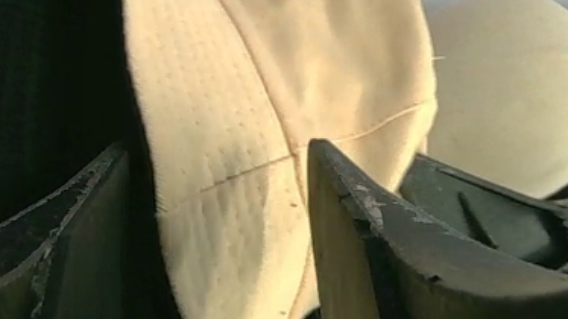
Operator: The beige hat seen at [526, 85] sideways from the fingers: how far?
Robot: Right 21.0 centimetres
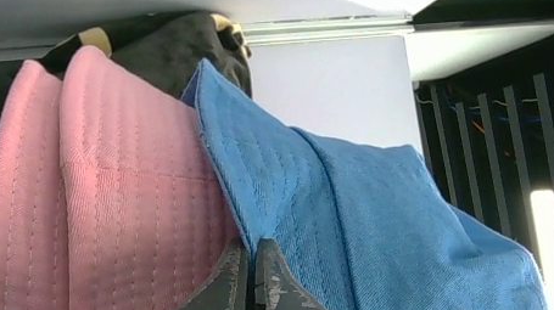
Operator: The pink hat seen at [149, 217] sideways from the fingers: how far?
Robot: Left 2.8 centimetres
